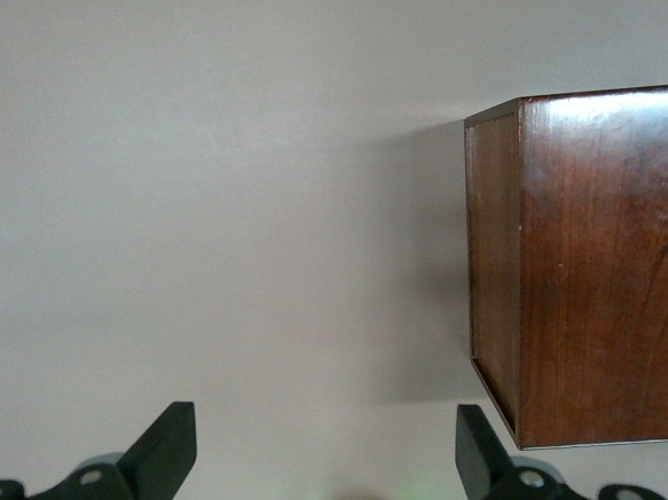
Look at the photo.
Q: To center the box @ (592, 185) on the gripper's axis, what sideways and vertical motion is required (inches)? Answer in a sentence.
A: Along its own axes, the gripper should go toward the box by 8.8 inches to the right and 4.2 inches up.
Q: How far does the arm still need to advance before the fingertips are even with the box (inches)? Answer in a sentence.
A: The forward offset of the box from the gripper's fingertips along the tool axis is 9.4 inches.
